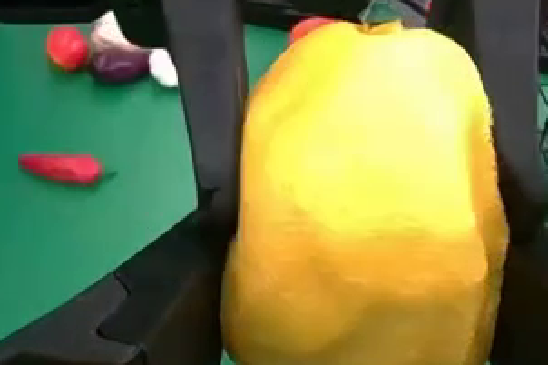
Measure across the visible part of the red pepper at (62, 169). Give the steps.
Real size ≈ 4.8 cm
Opposite edges: (26, 169), (102, 169)
Size in pixels = 102 - 26 = 76 px
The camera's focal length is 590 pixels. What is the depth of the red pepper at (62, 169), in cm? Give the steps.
Depth = focal length * real size / size in pixels = 590 * 4.8 / 76 = 37.3 cm
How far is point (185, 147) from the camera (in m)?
0.411
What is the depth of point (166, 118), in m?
0.432
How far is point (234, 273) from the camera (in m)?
0.087
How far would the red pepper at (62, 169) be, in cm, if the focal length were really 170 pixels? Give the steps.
Depth = focal length * real size / size in pixels = 170 * 4.8 / 76 = 10.7 cm
